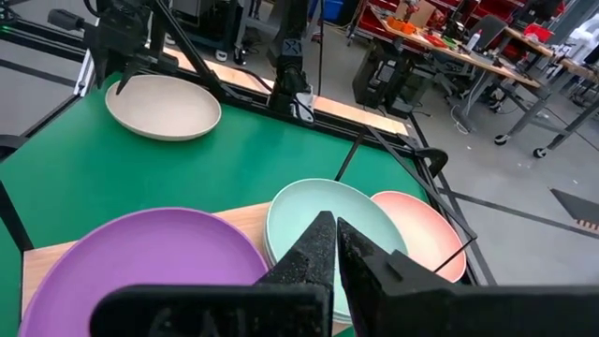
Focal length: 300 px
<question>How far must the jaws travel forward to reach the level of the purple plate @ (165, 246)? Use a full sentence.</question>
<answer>The gripper's remaining advance to be level with the purple plate is 17.4 cm.</answer>
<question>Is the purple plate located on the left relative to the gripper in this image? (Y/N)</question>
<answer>Y</answer>
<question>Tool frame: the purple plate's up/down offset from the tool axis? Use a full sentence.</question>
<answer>In the wrist view, the vertical jog that puts the tool tip in line with the purple plate is 13.1 cm down.</answer>
